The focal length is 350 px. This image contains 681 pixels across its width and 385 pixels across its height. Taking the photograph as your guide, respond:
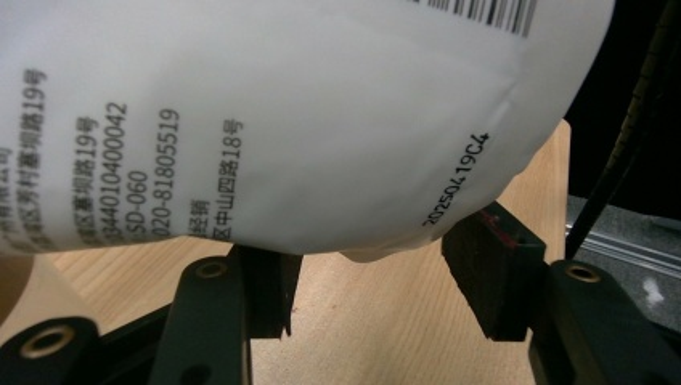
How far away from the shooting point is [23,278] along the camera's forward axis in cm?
8.3

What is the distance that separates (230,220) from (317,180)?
0.058 ft

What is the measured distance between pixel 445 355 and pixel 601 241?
1.156 m

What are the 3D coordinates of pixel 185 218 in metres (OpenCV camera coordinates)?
(-0.027, 0.005, 0.061)

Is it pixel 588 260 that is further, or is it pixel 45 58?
pixel 588 260

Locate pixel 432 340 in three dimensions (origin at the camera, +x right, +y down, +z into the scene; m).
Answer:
(0.040, 0.065, 0.152)

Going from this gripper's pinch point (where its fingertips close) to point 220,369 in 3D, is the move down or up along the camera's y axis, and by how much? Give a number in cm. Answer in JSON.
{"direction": "down", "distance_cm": 1.7}

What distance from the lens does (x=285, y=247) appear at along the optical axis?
70mm

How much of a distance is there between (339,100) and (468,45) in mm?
23

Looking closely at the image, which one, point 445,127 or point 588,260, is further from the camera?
point 588,260

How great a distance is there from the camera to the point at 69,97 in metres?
0.051

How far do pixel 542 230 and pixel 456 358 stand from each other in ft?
0.340

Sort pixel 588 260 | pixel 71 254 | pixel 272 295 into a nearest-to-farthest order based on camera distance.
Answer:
pixel 272 295 → pixel 71 254 → pixel 588 260

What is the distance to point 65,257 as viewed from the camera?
7.51 inches

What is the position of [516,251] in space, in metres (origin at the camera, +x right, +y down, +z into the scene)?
(0.035, 0.011, 0.068)

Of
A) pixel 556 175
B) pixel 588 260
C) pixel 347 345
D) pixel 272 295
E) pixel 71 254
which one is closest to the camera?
pixel 272 295

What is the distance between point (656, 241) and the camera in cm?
103.0

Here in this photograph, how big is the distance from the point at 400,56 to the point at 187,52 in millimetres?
33

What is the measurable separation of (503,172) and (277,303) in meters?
0.056

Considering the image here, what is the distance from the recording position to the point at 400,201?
2.59 inches

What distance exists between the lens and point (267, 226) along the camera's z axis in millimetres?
65

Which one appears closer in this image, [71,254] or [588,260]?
[71,254]

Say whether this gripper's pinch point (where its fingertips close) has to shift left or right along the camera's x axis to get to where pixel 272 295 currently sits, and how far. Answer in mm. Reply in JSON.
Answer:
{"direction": "left", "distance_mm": 25}

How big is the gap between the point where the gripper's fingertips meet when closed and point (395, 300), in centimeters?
7.3

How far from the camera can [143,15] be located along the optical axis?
5.0cm

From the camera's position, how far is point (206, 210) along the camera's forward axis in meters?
0.061

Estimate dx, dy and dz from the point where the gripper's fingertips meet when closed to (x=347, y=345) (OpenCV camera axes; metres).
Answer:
(-0.007, 0.059, 0.037)
